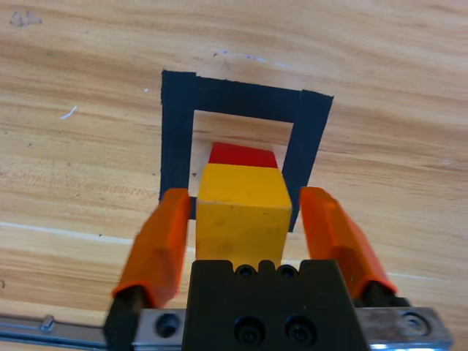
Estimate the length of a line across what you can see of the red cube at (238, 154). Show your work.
Actual size ≈ 4.1 cm
Endpoints: (211, 152), (275, 158)
Size in pixels = √((275 - 211)² + (158 - 152)²) = 64 px
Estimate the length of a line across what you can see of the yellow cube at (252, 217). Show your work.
Actual size ≈ 3.8 cm
Endpoints: (196, 214), (289, 220)
Size in pixels = √((289 - 196)² + (220 - 214)²) = 93 px
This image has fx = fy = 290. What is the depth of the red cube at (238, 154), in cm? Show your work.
Depth = focal length × actual size / size in pixels = 290 × 4.1 / 64 = 18.6 cm
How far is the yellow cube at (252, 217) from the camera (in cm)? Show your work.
Depth = focal length × actual size / size in pixels = 290 × 3.8 / 93 = 11.8 cm
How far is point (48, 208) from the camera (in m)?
0.214
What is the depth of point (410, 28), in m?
0.153
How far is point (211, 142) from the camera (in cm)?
18.6
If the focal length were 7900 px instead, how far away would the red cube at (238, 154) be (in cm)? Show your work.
Depth = focal length × actual size / size in pixels = 7900 × 4.1 / 64 = 506.1 cm
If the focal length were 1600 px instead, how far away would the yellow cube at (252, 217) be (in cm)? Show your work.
Depth = focal length × actual size / size in pixels = 1600 × 3.8 / 93 = 65.4 cm
